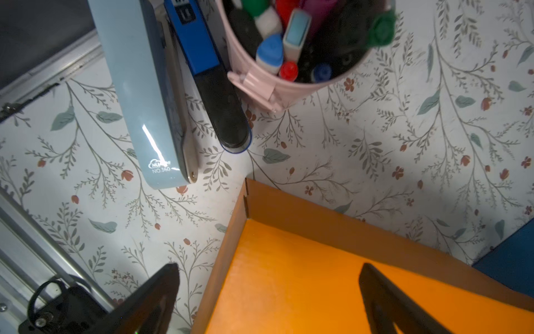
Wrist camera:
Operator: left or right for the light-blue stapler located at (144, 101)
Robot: left
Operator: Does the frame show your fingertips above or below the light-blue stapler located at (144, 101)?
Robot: below
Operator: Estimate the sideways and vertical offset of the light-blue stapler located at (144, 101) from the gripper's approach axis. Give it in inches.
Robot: left 3.7 inches, up 2.6 inches
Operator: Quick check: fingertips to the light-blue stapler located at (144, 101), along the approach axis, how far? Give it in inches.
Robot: about 3.4 inches
